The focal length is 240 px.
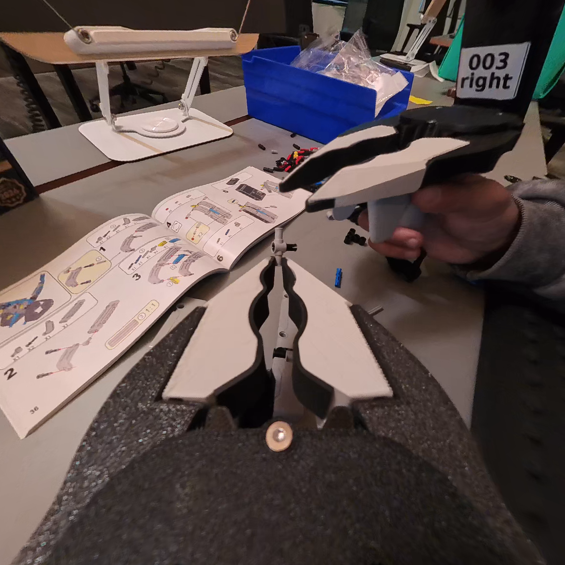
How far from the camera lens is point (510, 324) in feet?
0.707

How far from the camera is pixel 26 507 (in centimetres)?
12.9

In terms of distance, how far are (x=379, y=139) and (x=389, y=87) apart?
0.365 meters

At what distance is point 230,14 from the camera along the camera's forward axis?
1.108ft

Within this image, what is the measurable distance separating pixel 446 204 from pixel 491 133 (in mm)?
44

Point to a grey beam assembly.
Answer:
(282, 321)

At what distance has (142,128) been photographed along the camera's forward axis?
0.414 meters

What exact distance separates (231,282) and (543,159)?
29.90 inches

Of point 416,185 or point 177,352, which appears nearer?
point 177,352

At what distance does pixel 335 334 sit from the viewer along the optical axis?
0.082 m

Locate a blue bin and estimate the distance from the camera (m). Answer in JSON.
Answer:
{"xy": [305, 91], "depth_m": 0.421}

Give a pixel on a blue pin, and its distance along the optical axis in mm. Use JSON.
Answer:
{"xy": [338, 276], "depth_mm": 249}

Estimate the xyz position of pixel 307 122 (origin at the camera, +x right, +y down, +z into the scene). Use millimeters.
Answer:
(49, -309, 457)

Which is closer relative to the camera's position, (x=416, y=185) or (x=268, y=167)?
(x=416, y=185)

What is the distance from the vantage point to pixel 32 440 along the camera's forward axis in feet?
0.480

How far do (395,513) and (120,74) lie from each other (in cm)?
398.7

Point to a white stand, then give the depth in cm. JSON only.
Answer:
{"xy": [153, 128], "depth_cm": 41.4}

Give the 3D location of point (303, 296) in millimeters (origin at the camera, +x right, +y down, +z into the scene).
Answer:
(9, 6, 101)

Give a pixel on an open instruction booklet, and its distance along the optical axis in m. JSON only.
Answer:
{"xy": [122, 275], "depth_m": 0.211}

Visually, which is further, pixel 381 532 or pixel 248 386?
pixel 248 386

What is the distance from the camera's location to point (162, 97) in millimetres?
2249

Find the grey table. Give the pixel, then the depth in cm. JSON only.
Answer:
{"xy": [413, 321], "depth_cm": 22.8}

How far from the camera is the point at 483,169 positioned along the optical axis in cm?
13.4
